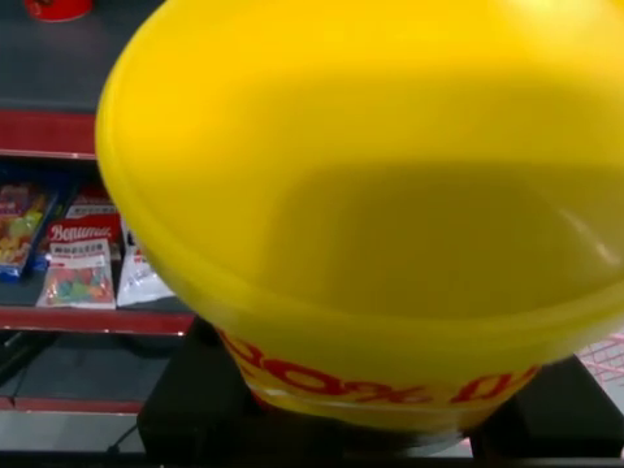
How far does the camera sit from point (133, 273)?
2.402ft

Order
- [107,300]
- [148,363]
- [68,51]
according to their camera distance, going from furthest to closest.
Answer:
[148,363], [107,300], [68,51]

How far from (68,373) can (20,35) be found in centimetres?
88.1

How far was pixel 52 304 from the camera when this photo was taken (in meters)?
0.719

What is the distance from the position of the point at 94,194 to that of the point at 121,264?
0.605 ft

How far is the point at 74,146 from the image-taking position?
38.9cm

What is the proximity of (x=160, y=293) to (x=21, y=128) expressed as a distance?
395 mm

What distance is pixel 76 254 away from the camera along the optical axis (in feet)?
2.412

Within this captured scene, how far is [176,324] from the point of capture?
2.415ft

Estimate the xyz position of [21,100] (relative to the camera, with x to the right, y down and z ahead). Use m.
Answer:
(-0.260, -0.119, 0.384)

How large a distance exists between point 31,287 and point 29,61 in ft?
1.482

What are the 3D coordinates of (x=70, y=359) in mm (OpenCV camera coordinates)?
(-608, 317, 1080)

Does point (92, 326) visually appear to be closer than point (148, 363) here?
Yes

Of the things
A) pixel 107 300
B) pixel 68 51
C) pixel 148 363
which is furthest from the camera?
pixel 148 363

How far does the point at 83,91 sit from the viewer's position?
1.295 feet

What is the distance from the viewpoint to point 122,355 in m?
1.087

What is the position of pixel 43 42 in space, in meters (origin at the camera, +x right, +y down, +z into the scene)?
(-0.279, -0.199, 0.445)

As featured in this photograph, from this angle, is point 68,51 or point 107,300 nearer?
point 68,51

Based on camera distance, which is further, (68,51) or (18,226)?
(18,226)

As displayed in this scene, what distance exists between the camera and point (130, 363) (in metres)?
1.079

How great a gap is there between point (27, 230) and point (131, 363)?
460 mm

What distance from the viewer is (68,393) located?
3.424ft
